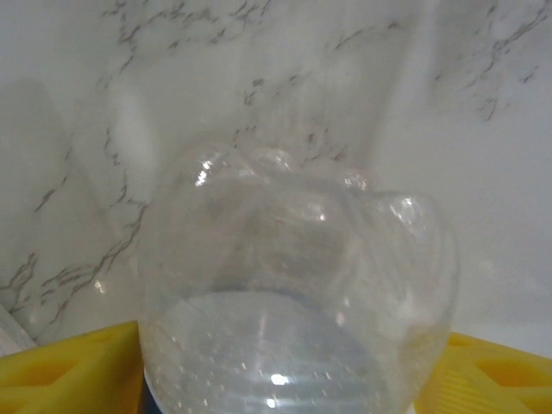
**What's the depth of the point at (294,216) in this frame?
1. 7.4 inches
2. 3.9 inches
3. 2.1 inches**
2

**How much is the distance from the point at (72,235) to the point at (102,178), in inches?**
0.8 inches

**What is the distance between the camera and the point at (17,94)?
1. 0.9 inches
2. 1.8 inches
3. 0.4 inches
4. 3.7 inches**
4

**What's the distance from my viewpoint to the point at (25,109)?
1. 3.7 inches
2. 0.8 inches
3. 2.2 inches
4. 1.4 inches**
1

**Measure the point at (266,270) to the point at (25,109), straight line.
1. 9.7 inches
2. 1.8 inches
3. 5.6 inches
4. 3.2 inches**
4

